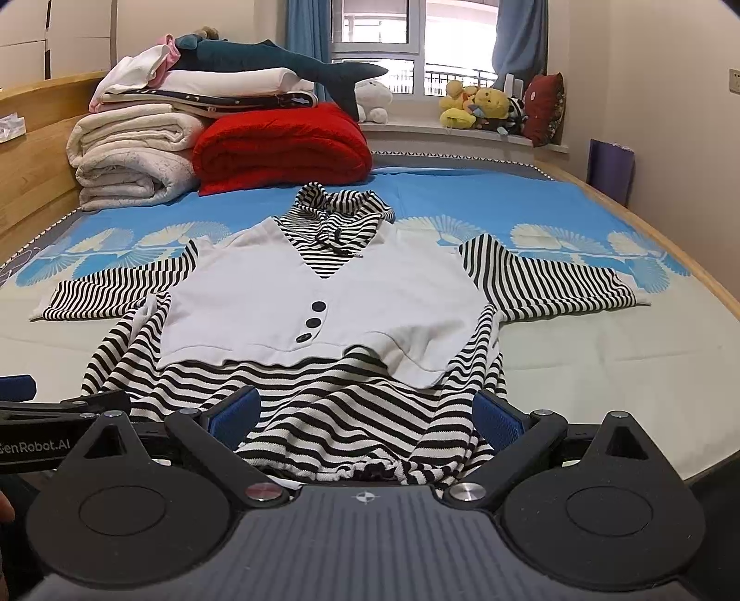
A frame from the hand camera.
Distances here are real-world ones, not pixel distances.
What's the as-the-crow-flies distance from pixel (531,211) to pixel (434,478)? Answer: Straight line: 85.0 cm.
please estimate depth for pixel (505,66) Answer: The depth is 150.2 cm.
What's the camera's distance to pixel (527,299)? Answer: Estimated at 49.9 cm.
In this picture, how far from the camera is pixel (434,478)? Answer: Around 25.5 cm.
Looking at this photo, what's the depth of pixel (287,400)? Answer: I'd say 33.7 cm.
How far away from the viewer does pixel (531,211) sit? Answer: Around 87.4 cm.
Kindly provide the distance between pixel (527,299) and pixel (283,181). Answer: Roughly 84.0 cm in a straight line.
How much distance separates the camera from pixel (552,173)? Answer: Around 124.7 cm.
